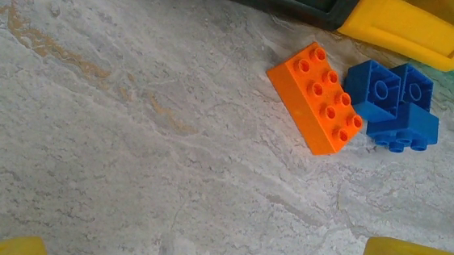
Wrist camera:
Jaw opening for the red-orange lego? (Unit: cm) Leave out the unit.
3.5
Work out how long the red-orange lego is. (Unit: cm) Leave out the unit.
6.1
